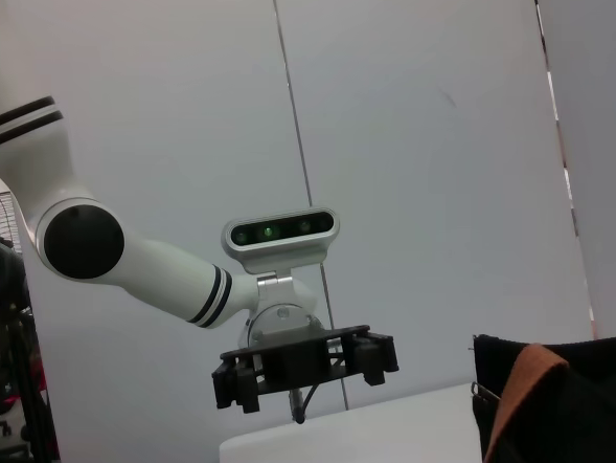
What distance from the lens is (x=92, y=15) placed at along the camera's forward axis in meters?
0.869

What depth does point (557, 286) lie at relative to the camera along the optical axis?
0.976 metres

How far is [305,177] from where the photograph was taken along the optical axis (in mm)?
916

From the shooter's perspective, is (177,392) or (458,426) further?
(177,392)

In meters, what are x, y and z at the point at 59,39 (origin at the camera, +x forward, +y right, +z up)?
(0.862, -0.336, 0.259)

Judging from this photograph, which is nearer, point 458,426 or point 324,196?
point 458,426

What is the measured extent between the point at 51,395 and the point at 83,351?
7.1 cm

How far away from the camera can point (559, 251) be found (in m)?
0.976

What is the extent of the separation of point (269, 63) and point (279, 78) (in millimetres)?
25

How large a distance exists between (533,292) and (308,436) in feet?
1.342

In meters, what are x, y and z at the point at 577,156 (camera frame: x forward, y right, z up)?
(0.948, 0.401, 0.111)

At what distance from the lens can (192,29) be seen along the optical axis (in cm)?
88.9

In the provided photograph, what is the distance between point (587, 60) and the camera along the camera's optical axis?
0.890m

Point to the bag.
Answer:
[574,415]

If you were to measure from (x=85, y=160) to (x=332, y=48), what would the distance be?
0.382 metres

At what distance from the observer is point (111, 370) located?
2.875 ft

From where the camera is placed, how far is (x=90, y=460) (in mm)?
873
